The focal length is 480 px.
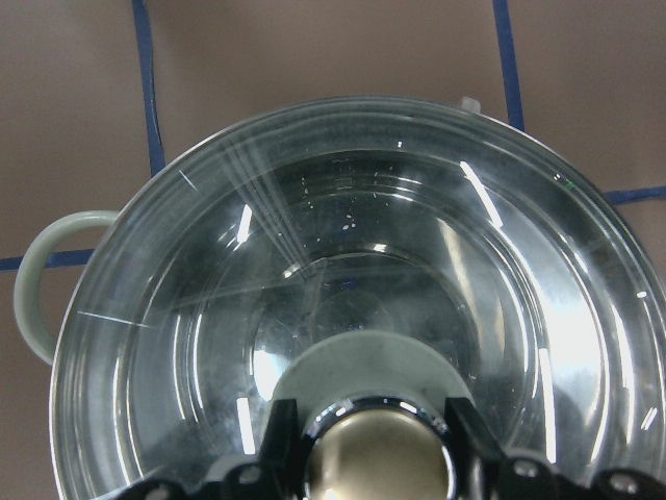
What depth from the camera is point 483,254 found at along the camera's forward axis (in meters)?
0.250

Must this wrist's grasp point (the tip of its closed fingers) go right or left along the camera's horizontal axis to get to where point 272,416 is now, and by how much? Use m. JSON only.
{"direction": "left", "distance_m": 0.031}

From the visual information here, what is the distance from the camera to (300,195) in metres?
0.230

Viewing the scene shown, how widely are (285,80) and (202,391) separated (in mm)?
202

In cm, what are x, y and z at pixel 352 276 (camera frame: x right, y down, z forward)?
(0.7, 1.7, 27.5)

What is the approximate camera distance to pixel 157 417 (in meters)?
0.215

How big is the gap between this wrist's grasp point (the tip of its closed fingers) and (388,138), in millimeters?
111

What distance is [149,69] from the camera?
321 mm

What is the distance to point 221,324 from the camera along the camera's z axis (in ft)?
0.848

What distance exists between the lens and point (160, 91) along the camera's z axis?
1.053 feet

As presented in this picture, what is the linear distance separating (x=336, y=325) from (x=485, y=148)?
0.447 ft

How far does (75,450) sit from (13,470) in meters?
0.191

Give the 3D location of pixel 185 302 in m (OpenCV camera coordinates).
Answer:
(-0.073, 0.027, 0.228)

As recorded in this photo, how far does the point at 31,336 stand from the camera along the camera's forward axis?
0.199m

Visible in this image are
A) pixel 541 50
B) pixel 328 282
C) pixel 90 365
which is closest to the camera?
pixel 90 365

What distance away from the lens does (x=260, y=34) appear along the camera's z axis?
12.64 inches

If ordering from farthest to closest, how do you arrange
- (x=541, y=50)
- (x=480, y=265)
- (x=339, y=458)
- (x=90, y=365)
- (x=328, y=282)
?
(x=541, y=50)
(x=328, y=282)
(x=480, y=265)
(x=90, y=365)
(x=339, y=458)

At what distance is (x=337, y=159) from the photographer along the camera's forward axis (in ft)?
0.684

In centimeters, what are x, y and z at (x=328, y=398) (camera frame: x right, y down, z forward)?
(-0.3, 4.6, 14.4)

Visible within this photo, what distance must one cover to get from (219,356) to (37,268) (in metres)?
0.099

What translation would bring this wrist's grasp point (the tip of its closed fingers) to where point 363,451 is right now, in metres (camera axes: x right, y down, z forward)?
(-0.004, -0.007, -0.034)

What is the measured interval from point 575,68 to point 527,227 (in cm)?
16.8

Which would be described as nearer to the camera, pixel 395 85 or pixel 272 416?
pixel 272 416

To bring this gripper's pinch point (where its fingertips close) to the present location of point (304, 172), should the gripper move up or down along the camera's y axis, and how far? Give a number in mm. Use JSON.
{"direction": "up", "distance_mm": 93}

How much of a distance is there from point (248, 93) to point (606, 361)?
0.259 m

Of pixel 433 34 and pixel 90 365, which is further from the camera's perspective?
pixel 433 34

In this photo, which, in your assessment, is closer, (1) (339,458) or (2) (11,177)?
(1) (339,458)
